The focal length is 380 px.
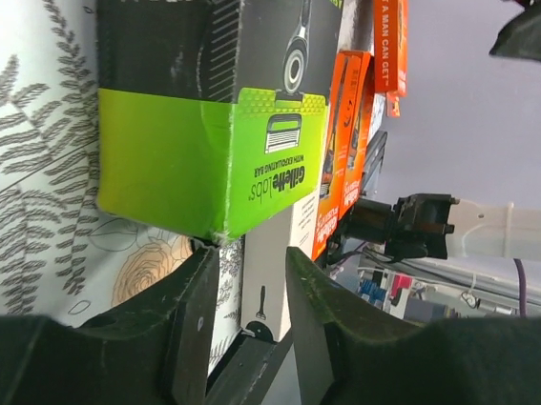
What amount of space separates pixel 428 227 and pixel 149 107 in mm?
456

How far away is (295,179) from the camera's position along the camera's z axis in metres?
0.168

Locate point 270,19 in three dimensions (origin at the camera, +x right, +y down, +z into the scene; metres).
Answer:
(0.000, -0.055, 0.113)

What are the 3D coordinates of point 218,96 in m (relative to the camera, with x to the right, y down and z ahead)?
(-0.014, -0.029, 0.103)

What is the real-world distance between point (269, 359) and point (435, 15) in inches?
24.47

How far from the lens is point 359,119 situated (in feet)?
1.375

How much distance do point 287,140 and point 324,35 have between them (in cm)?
5.0

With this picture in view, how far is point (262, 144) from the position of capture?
131 millimetres

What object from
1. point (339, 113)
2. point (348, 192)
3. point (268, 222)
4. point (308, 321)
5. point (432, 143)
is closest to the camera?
point (308, 321)

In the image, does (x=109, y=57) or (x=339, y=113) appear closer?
(x=109, y=57)

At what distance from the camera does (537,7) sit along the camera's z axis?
14.3 centimetres

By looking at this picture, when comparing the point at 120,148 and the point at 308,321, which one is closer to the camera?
the point at 308,321

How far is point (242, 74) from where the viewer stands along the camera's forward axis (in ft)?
0.347

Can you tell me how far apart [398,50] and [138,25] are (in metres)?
0.345

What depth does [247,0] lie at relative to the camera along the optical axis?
3.88 inches

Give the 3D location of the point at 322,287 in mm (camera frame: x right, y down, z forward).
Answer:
(13, 22, 98)

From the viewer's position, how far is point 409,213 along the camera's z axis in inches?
20.35

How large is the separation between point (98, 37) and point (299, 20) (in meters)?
0.068

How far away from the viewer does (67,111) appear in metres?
0.115

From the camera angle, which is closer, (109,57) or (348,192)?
(109,57)

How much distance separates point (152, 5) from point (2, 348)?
0.099 metres

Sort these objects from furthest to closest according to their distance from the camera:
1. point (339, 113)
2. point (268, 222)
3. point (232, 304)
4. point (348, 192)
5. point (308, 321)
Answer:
point (348, 192), point (339, 113), point (232, 304), point (268, 222), point (308, 321)

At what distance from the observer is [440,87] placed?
27.72 inches
